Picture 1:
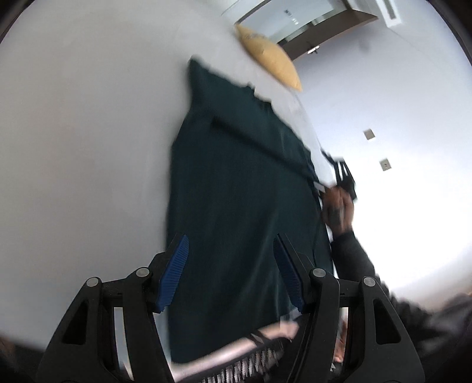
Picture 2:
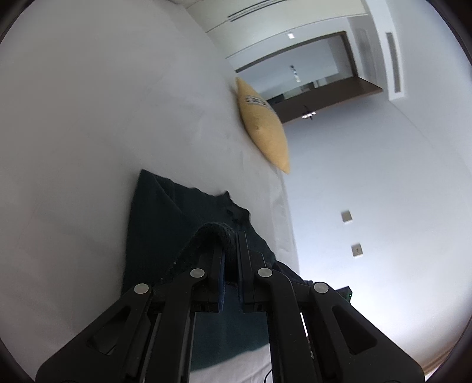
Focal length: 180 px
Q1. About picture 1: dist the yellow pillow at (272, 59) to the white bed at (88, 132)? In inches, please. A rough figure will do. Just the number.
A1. 40

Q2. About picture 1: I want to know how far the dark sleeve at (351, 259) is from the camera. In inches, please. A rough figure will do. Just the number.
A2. 17

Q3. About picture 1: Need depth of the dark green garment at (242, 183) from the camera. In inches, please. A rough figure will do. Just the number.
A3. 12

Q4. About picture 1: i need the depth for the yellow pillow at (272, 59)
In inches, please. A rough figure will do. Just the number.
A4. 32

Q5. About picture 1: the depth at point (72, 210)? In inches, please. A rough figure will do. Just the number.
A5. 5

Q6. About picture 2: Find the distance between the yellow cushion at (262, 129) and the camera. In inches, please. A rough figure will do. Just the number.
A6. 31

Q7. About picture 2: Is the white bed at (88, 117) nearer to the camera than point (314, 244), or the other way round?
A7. white bed at (88, 117)

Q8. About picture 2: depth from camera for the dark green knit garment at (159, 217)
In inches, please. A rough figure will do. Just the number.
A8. 10

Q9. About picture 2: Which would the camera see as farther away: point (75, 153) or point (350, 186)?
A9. point (350, 186)

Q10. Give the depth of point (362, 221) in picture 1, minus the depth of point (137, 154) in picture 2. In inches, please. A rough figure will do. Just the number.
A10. 49

